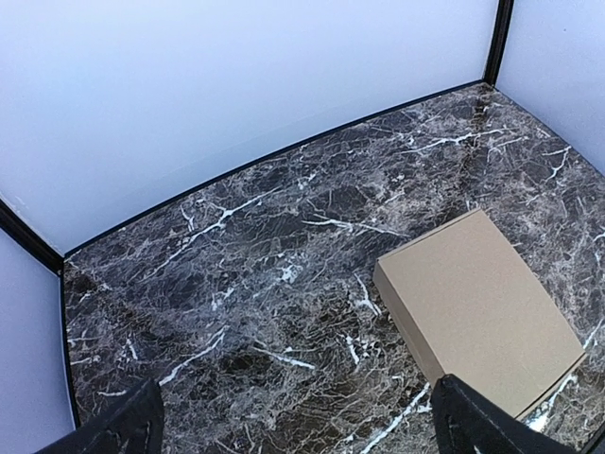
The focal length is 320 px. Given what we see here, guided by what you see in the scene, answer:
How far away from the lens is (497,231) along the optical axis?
1.270ft

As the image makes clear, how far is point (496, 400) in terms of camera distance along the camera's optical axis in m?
0.270

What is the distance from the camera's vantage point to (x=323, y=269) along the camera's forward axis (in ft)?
1.524

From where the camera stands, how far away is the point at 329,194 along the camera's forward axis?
1.786ft

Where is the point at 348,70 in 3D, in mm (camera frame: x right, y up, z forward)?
(106, 309, 578)

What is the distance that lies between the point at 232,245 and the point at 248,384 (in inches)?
8.64

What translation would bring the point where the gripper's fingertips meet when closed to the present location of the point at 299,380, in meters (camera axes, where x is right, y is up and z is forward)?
(0.004, -0.136, 0.284)

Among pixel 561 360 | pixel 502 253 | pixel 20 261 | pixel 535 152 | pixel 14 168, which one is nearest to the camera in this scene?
pixel 561 360

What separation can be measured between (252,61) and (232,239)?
0.981ft

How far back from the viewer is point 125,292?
48.3cm

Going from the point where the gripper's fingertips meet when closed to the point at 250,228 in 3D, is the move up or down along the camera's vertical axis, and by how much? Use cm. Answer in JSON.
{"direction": "up", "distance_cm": 5.4}

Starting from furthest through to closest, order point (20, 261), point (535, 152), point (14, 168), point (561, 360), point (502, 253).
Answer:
point (535, 152)
point (20, 261)
point (14, 168)
point (502, 253)
point (561, 360)

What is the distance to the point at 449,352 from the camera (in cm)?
31.2

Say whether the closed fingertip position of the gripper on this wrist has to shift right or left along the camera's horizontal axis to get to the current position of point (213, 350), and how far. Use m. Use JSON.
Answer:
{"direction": "left", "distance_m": 0.113}

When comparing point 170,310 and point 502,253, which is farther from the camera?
point 170,310

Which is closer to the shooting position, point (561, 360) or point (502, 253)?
point (561, 360)

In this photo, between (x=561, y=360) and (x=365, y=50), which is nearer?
(x=561, y=360)

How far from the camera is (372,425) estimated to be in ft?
1.084

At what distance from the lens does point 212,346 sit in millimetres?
416

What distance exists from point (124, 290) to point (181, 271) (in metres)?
0.109

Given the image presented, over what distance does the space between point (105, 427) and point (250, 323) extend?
14.93 inches

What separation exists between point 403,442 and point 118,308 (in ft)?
1.507

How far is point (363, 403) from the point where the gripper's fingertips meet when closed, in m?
0.311

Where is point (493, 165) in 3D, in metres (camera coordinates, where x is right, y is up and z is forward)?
(0.385, 0.121, 0.538)

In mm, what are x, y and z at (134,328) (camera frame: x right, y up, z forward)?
(-246, -154, 443)

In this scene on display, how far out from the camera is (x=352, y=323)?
16.19 inches

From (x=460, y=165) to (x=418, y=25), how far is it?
0.315 meters
